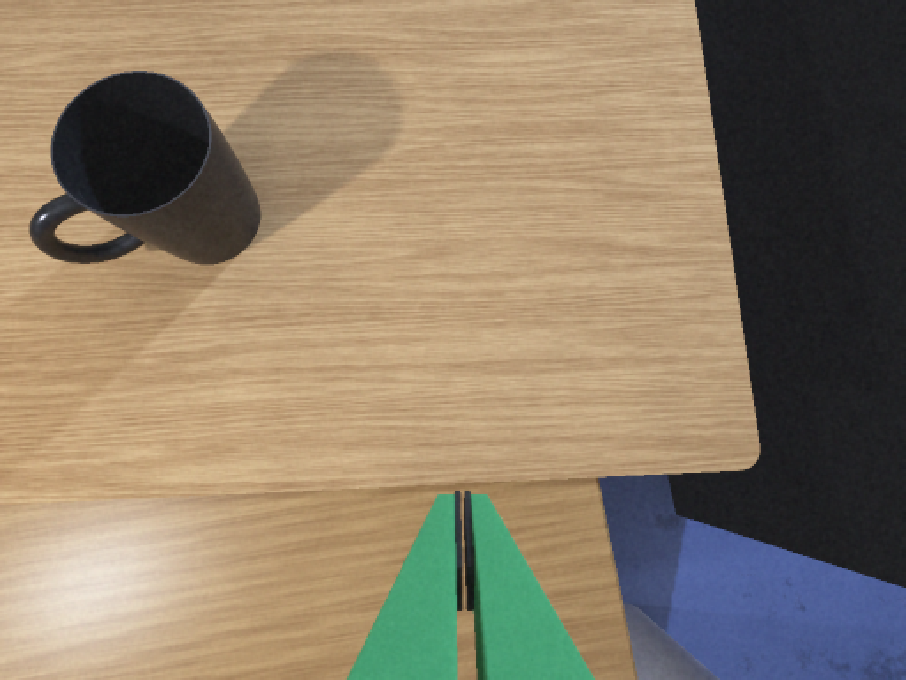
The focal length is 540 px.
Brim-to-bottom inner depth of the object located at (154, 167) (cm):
7.5 cm
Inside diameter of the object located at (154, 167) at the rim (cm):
7.0 cm
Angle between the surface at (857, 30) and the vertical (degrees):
0°
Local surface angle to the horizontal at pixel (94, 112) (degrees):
89°
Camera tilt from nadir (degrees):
11°
